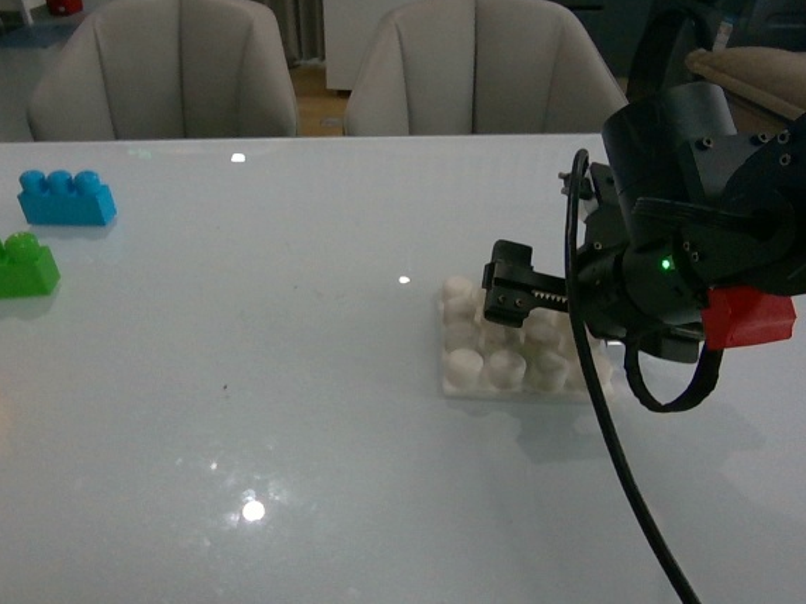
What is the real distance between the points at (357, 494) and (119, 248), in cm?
41.1
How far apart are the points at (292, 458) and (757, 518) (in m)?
0.304
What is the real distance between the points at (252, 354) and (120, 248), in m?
0.251
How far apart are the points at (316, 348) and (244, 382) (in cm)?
7.2
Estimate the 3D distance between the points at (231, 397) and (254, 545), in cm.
11.7
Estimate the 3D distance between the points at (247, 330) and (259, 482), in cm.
15.3
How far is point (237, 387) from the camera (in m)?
0.440
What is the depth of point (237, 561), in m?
0.327
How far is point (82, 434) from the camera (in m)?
0.420
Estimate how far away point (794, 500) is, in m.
0.346
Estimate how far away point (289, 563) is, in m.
0.326
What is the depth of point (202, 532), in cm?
32.8
